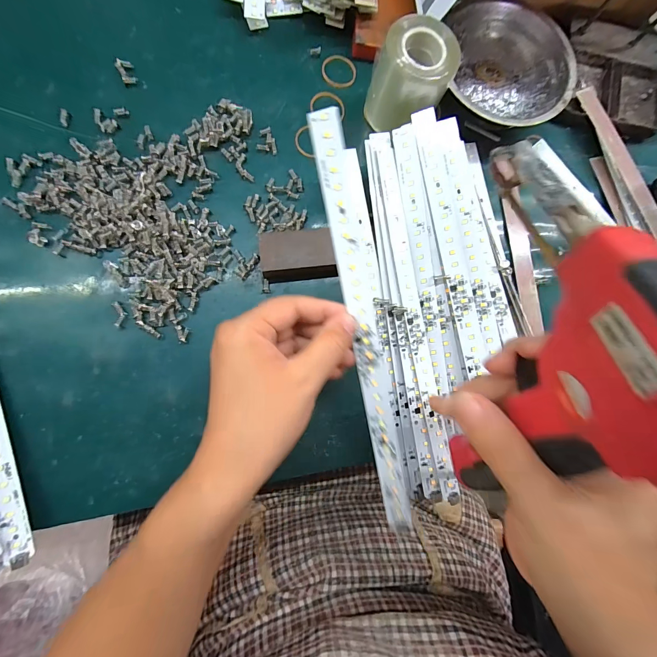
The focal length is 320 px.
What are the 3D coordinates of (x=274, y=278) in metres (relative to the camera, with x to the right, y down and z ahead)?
(-0.045, -0.041, 0.268)

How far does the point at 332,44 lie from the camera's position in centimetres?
30.6

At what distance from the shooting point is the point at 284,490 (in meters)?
0.339

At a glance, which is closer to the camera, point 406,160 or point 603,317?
point 603,317

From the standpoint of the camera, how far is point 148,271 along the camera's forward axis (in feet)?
0.841

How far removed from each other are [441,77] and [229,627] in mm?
455

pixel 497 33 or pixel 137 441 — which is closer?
pixel 137 441

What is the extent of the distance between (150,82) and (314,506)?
41.8 centimetres

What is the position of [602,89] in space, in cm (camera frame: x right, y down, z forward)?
(28.1, -24.4, 33.2)

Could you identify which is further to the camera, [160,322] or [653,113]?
[653,113]

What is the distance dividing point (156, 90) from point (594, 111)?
41.4 cm

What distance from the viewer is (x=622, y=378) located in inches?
4.44

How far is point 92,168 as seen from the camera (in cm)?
25.7

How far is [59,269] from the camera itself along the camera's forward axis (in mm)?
253

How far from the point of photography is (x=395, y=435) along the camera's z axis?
0.866ft

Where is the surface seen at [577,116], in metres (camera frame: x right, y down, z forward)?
(0.253, -0.216, 0.330)

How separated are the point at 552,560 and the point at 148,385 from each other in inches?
10.43

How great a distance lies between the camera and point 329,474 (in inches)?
13.63

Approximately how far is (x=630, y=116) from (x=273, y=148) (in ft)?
1.209

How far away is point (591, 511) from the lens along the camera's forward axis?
130 mm

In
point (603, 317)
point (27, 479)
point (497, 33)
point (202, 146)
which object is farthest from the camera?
point (497, 33)

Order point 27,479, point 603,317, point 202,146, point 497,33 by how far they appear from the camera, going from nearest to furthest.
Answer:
point 603,317 → point 27,479 → point 202,146 → point 497,33

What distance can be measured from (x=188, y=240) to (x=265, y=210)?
68 millimetres
